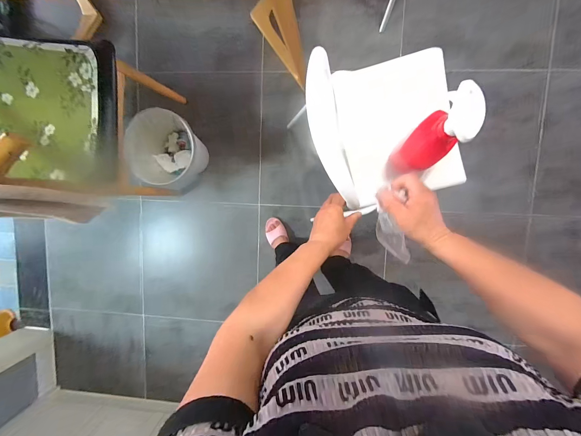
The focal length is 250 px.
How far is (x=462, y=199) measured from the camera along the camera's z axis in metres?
1.051

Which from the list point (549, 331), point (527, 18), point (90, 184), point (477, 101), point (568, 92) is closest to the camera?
point (549, 331)

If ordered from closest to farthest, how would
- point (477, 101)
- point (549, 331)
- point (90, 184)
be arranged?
point (549, 331)
point (477, 101)
point (90, 184)

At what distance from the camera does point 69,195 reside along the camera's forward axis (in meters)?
0.723

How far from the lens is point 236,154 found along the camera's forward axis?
3.736 ft

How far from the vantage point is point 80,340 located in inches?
54.80

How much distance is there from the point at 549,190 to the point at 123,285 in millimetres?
2188

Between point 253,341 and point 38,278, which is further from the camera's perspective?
point 38,278

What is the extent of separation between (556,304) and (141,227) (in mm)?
1381

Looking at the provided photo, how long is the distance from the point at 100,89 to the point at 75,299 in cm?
119.3

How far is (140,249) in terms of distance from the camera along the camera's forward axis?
1.226 meters

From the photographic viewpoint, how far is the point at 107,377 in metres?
1.310

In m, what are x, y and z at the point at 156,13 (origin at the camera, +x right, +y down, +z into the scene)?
(-0.552, -0.842, 1.032)

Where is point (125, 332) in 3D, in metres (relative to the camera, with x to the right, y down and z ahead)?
(-0.835, 0.579, 1.262)

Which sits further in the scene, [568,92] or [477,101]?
[568,92]

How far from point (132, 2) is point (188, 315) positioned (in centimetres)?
136.5

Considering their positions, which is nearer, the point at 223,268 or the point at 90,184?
the point at 90,184

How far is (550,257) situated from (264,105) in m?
1.478

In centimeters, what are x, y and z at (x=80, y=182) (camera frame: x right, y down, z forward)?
(-63.4, -10.7, 75.3)

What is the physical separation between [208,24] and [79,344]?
5.761 ft

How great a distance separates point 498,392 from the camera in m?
0.183

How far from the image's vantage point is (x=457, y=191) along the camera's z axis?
3.455ft

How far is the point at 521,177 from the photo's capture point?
0.997m
